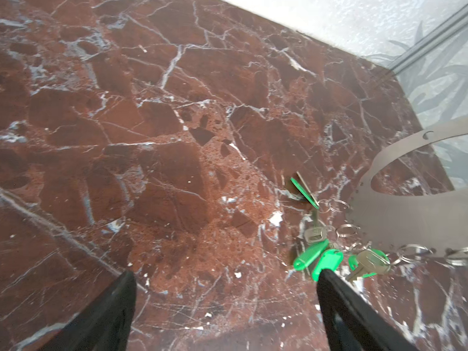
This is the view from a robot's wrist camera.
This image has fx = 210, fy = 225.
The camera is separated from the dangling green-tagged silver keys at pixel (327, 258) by 24.8 cm.
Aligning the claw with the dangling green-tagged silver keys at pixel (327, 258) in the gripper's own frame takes 12.1 cm to the right and 11.8 cm down.
